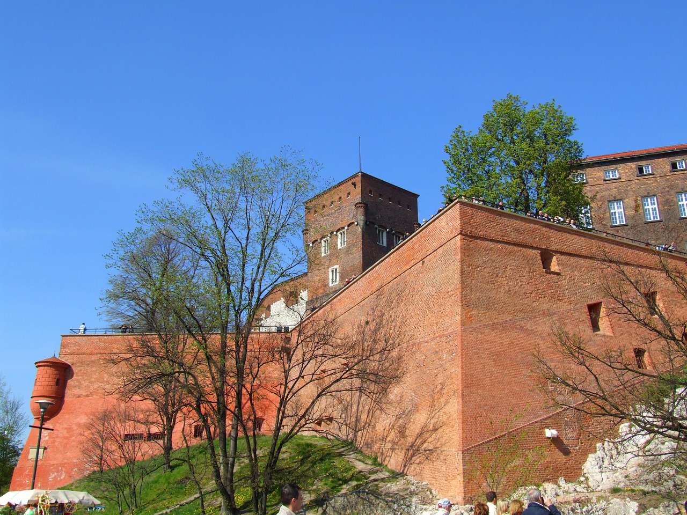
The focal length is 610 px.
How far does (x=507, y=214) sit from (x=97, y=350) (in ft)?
74.4

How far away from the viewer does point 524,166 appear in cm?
2750

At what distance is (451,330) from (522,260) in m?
3.38

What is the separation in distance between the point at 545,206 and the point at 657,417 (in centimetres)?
1687

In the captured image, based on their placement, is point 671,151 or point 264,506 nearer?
point 264,506

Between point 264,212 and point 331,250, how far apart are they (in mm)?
18654

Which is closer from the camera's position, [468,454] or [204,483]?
[468,454]

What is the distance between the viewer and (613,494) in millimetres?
13797

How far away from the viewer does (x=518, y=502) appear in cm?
765

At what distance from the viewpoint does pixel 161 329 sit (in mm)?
29719

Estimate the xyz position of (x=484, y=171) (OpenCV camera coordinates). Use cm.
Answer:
(661, -400, 2861)

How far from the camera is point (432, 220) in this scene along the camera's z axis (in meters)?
18.9

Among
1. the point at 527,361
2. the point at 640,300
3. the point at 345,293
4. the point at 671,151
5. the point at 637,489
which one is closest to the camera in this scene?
the point at 637,489

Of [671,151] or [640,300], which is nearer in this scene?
[640,300]

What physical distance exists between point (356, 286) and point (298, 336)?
4946 millimetres

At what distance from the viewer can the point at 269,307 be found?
4369 cm

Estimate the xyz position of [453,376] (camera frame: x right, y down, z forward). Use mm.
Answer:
(2884, 3138, 16094)

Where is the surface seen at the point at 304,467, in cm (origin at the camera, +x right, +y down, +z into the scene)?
(-125, 674, 1966)

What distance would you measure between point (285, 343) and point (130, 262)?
9.49 m

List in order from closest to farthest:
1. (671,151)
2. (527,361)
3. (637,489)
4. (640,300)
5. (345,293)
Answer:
1. (637,489)
2. (527,361)
3. (640,300)
4. (345,293)
5. (671,151)

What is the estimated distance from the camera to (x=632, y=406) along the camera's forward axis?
14.0m

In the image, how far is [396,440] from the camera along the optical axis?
60.2ft

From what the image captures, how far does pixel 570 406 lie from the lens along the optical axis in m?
13.3
